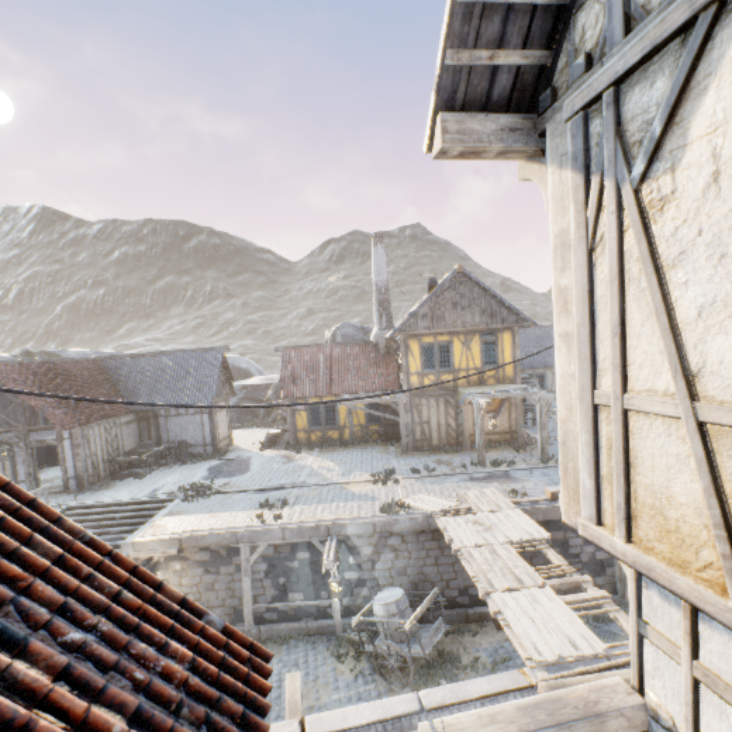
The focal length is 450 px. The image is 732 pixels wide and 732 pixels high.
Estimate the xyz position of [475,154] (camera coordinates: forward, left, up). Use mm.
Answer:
(3638, -868, 1668)

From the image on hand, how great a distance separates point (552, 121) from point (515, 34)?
637 mm

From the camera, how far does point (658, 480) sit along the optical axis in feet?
8.25

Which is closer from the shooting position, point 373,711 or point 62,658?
point 62,658

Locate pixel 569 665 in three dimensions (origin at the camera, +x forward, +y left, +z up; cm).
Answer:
(699, -328, -484)

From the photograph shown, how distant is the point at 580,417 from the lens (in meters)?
3.11

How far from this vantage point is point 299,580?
1395cm

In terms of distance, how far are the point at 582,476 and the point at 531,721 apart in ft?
5.30

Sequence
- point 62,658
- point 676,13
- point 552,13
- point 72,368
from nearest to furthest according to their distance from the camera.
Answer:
point 676,13
point 62,658
point 552,13
point 72,368

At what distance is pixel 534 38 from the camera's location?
3270mm

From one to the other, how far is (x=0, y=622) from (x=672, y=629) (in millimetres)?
3829

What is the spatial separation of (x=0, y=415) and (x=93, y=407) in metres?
3.45

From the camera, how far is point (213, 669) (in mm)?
3030

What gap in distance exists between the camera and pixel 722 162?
2053mm

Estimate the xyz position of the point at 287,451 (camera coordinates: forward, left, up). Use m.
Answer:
(25.07, 4.36, -4.85)

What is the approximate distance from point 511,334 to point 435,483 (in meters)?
9.13

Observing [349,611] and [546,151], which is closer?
[546,151]

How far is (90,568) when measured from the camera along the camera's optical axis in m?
3.17

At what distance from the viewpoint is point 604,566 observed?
1386 cm

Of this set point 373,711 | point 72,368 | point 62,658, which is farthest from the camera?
point 72,368

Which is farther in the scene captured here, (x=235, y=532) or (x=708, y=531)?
(x=235, y=532)

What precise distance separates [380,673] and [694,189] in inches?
509

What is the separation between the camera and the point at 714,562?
2189mm
